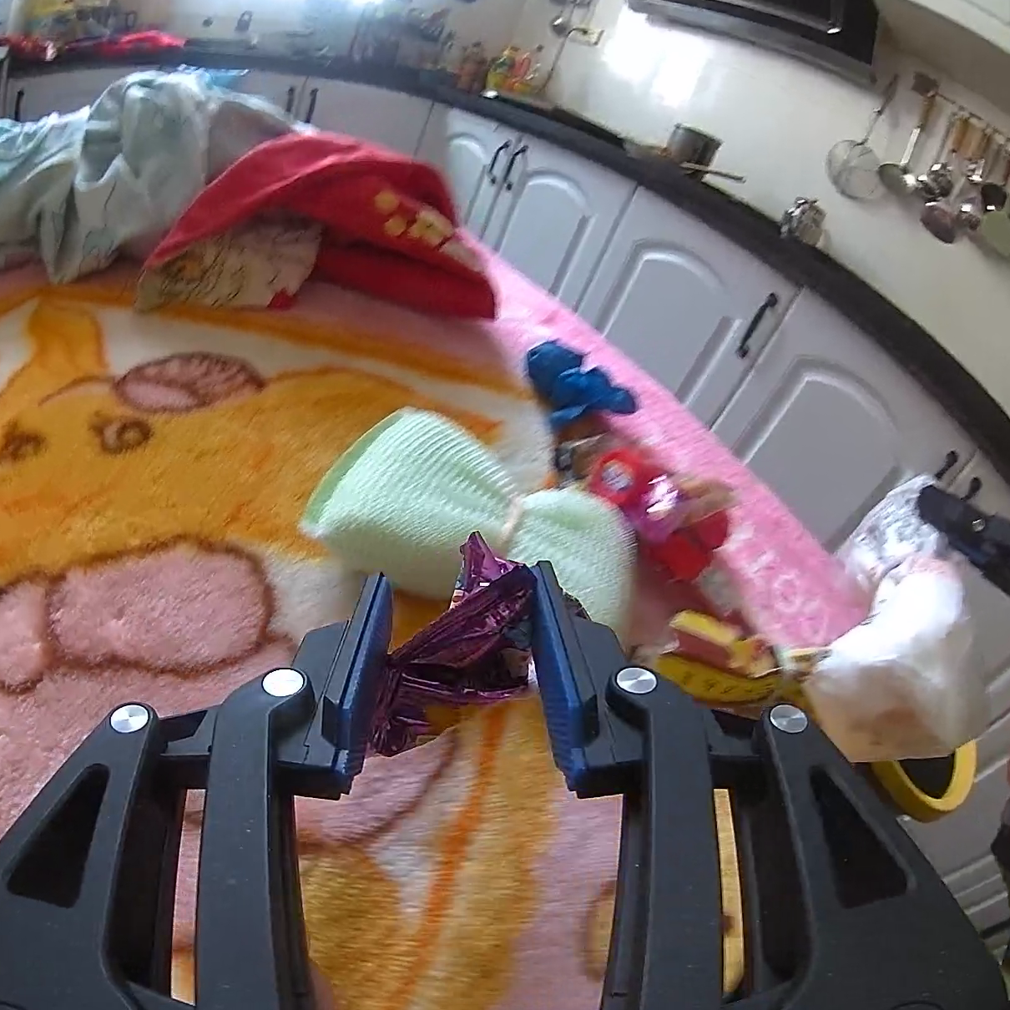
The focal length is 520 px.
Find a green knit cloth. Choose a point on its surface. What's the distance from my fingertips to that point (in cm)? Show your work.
Where the fingertips would meet: at (451, 598), depth ≈ 13.1 cm
Green knit cloth: at (418, 485), depth ≈ 19.5 cm
Ahead = object depth - fingertip depth = 19.5 - 13.1 = 6.4 cm
Right of the fingertips ≈ -1.3 cm
Down from the fingertips ≈ -2.7 cm
Straight-line distance = √(ahead² + right² + down²) = √(6.4² + (-1.3)² + (-2.7)²) = 7.1 cm
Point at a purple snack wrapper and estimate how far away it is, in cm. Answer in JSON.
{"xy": [469, 658], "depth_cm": 10.9}
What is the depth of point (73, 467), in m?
0.178
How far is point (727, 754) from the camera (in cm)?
6.2
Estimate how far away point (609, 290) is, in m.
0.980
